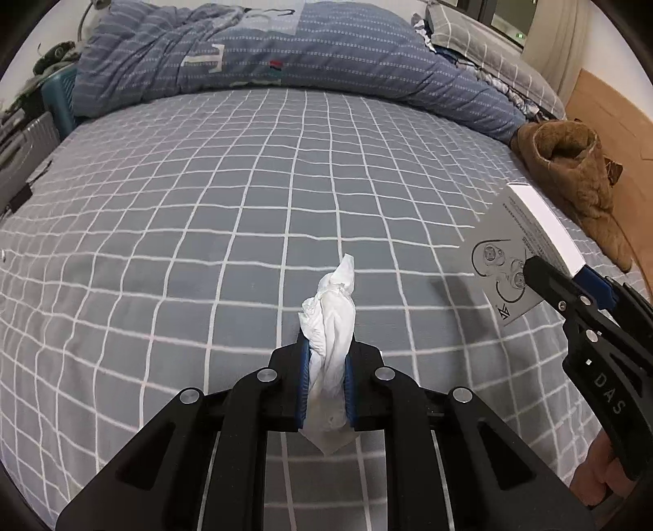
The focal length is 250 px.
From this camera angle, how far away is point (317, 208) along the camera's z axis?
25.6cm

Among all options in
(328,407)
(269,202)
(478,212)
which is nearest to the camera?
(328,407)

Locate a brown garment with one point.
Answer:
(579,175)

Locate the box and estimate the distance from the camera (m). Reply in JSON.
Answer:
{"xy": [526, 244], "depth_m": 0.114}

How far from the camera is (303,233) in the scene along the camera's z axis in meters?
0.231

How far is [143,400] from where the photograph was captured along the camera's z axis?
0.396ft

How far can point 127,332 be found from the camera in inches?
5.76

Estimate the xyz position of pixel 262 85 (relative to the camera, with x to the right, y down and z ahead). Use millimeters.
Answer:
(-168, -498, 539)

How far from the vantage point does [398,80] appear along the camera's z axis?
502 mm

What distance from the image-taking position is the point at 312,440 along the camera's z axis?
10.1 cm

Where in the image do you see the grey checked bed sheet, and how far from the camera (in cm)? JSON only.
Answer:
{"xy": [203, 204], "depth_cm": 24.0}

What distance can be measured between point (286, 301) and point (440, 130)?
0.592 metres

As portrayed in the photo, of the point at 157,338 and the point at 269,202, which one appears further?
the point at 269,202

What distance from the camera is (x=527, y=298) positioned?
11.9cm

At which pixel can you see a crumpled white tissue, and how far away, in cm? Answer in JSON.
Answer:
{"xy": [332, 326], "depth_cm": 9.9}

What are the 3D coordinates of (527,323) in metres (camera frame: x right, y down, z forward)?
(0.217, 0.058, 0.198)

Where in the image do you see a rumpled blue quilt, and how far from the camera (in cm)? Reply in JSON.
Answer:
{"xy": [285, 53], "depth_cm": 44.0}

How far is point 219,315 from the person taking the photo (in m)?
0.171

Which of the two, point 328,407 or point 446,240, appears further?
point 446,240

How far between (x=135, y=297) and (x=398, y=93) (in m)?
0.722

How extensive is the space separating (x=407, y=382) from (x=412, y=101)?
74.6 cm
